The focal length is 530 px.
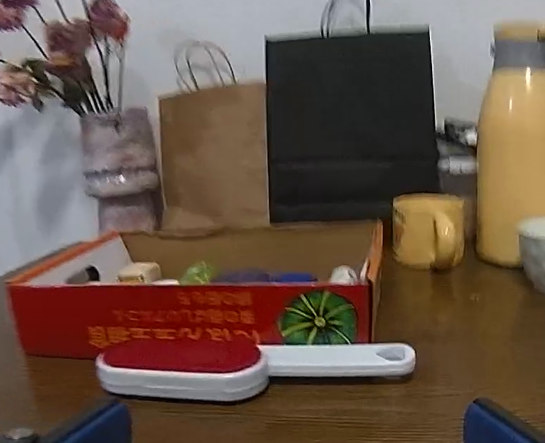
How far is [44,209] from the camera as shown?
105.5 cm

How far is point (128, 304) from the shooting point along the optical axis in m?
0.409

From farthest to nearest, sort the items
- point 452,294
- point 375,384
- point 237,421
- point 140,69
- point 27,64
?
point 140,69, point 27,64, point 452,294, point 375,384, point 237,421

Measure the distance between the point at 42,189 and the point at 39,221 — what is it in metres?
0.071

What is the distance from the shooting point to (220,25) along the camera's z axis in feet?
2.931

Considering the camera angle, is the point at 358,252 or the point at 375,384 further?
the point at 358,252

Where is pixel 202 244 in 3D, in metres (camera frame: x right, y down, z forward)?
(-0.084, 0.027, 0.631)

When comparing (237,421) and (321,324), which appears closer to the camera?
(237,421)

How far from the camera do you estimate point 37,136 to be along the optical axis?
1.028 metres

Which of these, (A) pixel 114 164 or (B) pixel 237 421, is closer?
(B) pixel 237 421

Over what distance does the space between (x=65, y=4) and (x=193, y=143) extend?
1.404ft

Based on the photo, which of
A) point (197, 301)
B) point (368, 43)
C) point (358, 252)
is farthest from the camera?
point (368, 43)

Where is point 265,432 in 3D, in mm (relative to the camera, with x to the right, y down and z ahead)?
(-5, 131, 312)

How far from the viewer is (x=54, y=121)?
3.321 ft

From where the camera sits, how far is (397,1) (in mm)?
815

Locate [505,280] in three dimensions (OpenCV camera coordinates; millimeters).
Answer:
(270, 65, 567)

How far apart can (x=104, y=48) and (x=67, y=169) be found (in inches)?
12.55

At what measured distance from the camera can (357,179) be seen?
775 mm

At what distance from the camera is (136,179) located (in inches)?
34.57

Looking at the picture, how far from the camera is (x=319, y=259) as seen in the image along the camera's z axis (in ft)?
1.976

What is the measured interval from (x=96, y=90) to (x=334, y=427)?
29.11 inches

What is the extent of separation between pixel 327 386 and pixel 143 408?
0.134m

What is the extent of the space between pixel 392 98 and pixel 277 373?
507 mm
